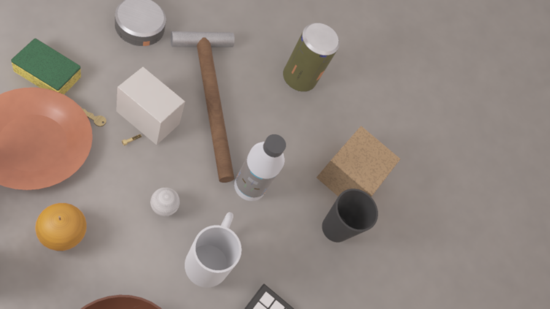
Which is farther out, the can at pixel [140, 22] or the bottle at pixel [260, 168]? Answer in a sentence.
Of the can at pixel [140, 22] and the bottle at pixel [260, 168], the one sitting further away is the can.
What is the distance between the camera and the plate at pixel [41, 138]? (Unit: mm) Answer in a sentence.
The range from the camera to the plate at pixel [41, 138] is 821 millimeters.
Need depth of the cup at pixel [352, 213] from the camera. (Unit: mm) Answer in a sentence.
Looking through the camera, the cup at pixel [352, 213] is about 882 millimeters away.
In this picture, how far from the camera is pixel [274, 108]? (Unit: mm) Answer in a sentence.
The camera sees pixel [274, 108] at a depth of 966 millimeters.
